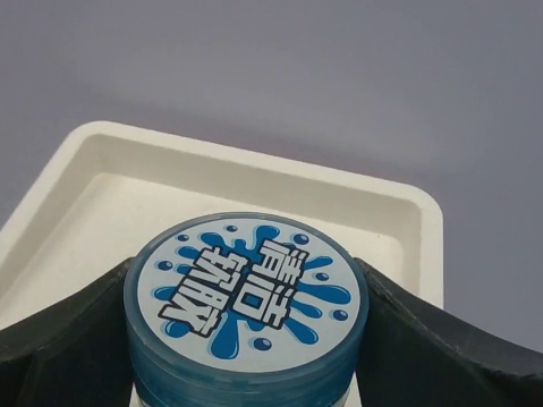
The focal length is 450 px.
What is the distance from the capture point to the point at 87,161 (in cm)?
32.5

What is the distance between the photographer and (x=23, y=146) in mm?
372

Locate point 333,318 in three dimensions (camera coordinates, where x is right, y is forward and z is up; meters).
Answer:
(0.014, 0.104, -0.027)

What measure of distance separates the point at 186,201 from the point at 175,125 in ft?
0.189

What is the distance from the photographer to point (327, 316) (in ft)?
0.343

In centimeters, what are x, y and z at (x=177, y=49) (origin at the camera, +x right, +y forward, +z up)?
(-6.2, 29.3, 10.2)

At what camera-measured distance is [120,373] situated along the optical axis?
0.360 feet

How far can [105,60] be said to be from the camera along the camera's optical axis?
0.308 meters

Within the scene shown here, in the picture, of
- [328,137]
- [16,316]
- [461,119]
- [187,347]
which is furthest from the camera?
[328,137]

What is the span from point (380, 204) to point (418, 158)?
40 millimetres

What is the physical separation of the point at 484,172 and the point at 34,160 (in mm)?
357

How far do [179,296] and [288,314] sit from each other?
0.026 meters

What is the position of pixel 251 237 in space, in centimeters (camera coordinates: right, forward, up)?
(-0.6, 12.6, -1.0)

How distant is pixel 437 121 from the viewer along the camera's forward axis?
289 millimetres

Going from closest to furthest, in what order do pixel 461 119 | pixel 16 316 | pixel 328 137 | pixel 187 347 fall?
pixel 187 347
pixel 16 316
pixel 461 119
pixel 328 137

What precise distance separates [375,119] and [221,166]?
0.110 m

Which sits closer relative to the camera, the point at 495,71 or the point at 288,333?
the point at 288,333

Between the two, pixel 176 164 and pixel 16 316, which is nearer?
pixel 16 316

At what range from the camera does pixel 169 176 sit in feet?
1.104

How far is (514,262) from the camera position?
1.136 feet

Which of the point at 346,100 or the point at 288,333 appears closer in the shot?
the point at 288,333

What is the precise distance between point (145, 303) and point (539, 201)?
0.966 feet

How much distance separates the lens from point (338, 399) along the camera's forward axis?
108mm
